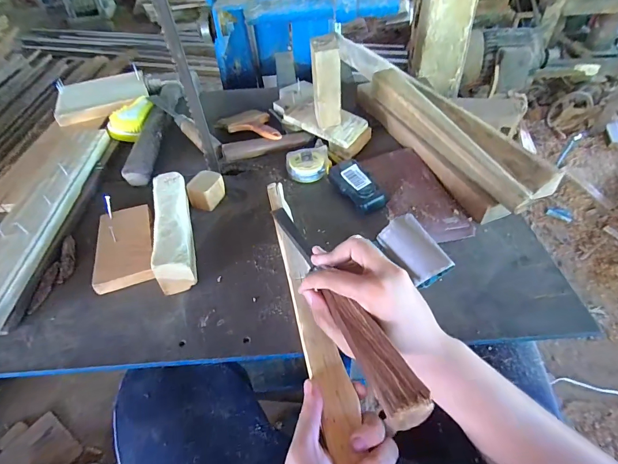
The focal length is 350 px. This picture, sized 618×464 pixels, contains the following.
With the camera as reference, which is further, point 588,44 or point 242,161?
point 588,44

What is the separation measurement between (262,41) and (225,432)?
903mm

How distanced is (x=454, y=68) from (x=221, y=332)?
4.086 ft

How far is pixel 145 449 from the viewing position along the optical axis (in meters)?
0.42

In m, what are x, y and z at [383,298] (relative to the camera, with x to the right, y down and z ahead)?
(0.061, 0.054, 0.288)

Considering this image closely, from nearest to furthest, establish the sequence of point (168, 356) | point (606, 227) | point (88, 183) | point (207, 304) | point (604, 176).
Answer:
point (168, 356) → point (207, 304) → point (88, 183) → point (606, 227) → point (604, 176)

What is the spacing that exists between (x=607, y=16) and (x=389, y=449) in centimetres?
225.1

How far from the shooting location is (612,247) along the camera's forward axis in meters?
1.46

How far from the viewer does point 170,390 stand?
45.2 centimetres

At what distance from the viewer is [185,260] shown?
40.4cm

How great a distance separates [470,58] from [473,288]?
125.2 centimetres

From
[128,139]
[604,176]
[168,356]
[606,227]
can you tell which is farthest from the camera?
[604,176]

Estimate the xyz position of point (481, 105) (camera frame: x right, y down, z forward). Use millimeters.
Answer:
(583, -426, 1191)

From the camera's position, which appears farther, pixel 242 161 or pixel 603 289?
pixel 603 289

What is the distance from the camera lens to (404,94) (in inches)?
22.95

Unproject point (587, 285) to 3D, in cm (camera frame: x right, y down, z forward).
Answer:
(108.2, 20.7, 137.2)

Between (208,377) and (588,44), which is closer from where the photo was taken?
(208,377)

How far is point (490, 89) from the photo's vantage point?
4.547 feet

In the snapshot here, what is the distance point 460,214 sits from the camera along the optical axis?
49.0 centimetres

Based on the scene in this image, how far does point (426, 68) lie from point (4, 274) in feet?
4.26

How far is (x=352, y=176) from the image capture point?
51.7 cm

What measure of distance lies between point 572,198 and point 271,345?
182.1 centimetres

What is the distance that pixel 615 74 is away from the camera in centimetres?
169.9
